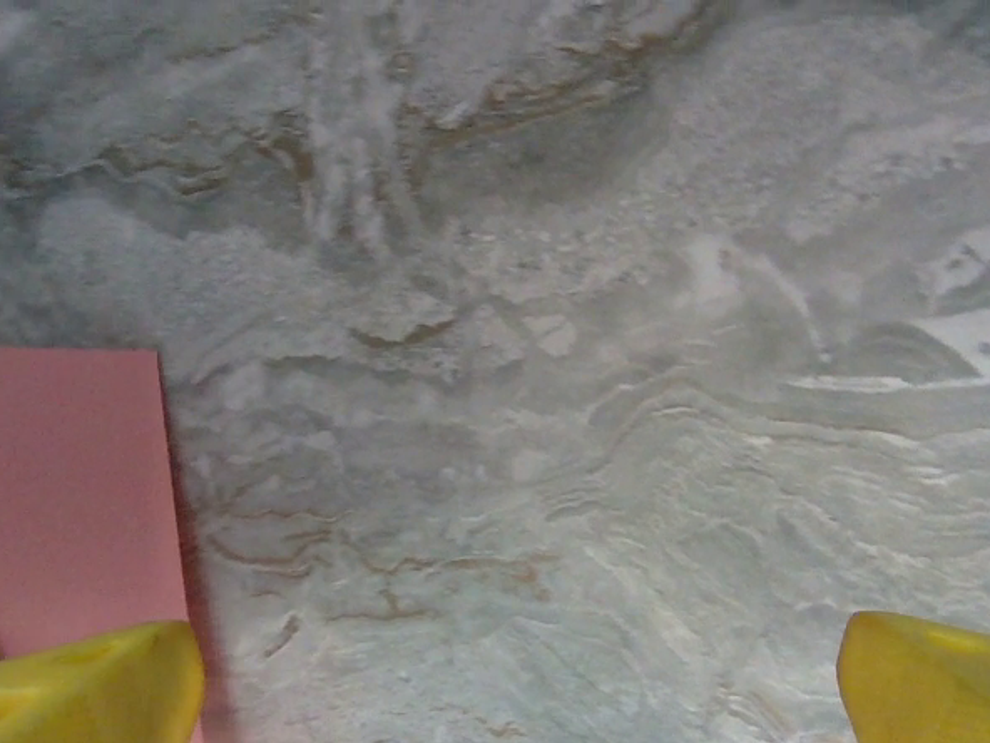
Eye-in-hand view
Operator: What direction, left or right, puts the gripper in line with the pink sheet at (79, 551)? Answer in a sentence.
Robot: I'd say left.
Operator: Distance the end effector must still advance to draw even with the pink sheet (cm)? Tell me briefly.
Robot: Close to 11.9 cm.
